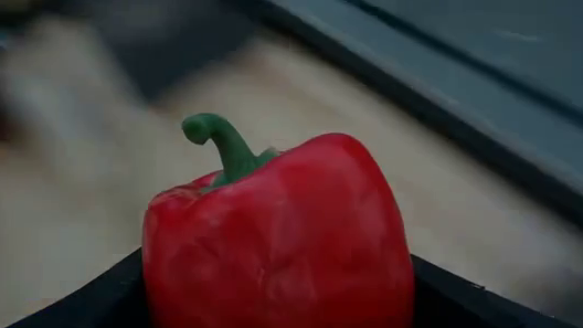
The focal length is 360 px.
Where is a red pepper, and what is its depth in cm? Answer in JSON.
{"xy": [278, 268], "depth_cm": 6.9}
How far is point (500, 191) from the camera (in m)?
0.285
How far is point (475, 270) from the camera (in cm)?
26.1
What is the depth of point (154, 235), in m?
0.081
